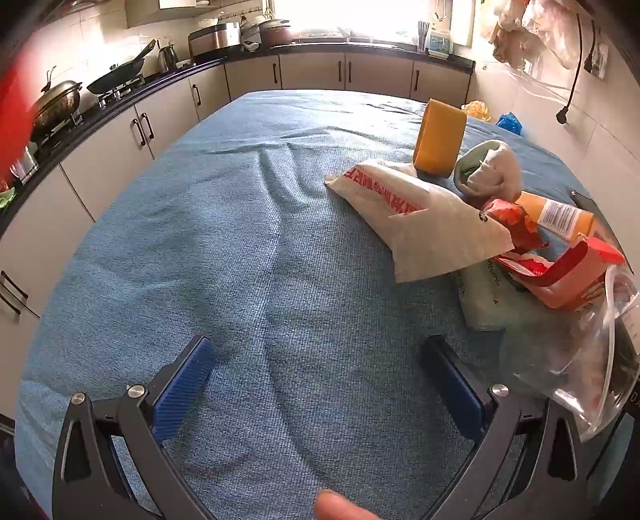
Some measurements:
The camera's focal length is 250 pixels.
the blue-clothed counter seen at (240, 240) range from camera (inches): 5.9
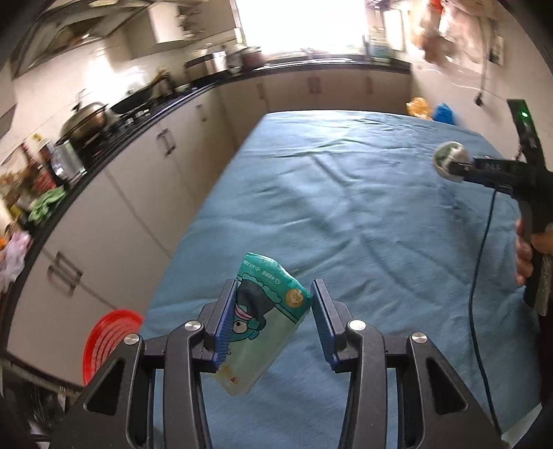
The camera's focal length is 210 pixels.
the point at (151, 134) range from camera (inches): 31.7
